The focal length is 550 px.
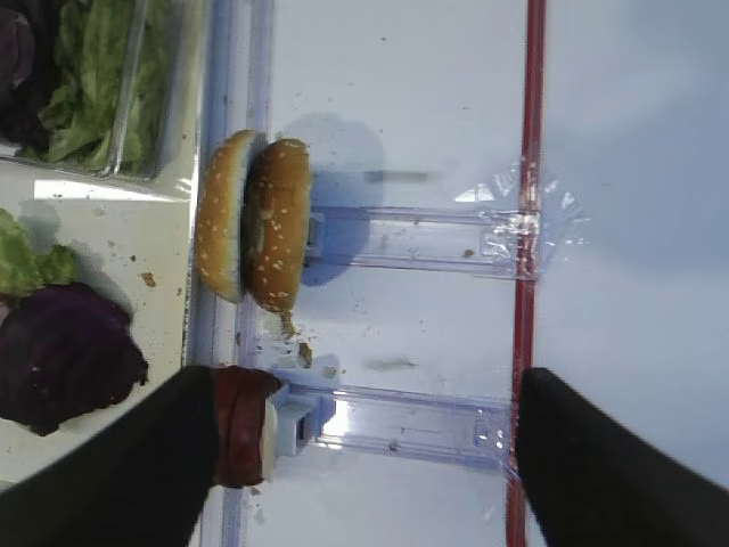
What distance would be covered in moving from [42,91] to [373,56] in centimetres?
21.0

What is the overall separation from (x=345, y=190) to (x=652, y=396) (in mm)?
204

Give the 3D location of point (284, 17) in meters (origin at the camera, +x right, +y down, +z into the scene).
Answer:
(-0.052, -0.149, 0.348)

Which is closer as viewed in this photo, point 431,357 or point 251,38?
point 431,357

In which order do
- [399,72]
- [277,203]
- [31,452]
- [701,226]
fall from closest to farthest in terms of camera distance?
[277,203]
[701,226]
[399,72]
[31,452]

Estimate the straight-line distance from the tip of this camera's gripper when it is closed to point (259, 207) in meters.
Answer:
0.164

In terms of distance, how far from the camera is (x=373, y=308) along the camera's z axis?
1.084 ft

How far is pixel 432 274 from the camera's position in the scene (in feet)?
1.064

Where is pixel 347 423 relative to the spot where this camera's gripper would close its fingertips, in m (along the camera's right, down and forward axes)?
(-0.011, 0.066, 0.211)

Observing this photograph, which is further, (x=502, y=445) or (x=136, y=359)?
(x=136, y=359)

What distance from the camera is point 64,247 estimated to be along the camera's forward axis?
1.172 feet

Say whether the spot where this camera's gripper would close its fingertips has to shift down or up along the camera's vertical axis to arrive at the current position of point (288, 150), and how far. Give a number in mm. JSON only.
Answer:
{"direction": "up", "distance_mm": 84}

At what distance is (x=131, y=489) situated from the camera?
0.082m

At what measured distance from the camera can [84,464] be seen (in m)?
0.080

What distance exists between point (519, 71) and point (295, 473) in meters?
0.270

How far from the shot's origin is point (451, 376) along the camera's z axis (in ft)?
1.049

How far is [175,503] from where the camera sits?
9.9cm

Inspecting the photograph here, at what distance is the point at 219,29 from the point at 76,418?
26.5 cm

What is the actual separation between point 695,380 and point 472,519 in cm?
14.2

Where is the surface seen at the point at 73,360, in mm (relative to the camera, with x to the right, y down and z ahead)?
(-172, 61, 327)

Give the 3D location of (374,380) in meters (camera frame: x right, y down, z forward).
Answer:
(0.004, 0.073, 0.329)

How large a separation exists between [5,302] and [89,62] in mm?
154

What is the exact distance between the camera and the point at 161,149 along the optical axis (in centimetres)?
35.8

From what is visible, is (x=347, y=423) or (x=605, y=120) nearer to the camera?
(x=605, y=120)

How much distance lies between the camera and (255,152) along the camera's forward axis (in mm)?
273

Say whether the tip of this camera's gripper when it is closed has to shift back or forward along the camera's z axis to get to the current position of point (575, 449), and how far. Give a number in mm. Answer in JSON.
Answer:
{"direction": "back", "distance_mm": 29}

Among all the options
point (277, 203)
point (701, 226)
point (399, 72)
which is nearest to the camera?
point (277, 203)
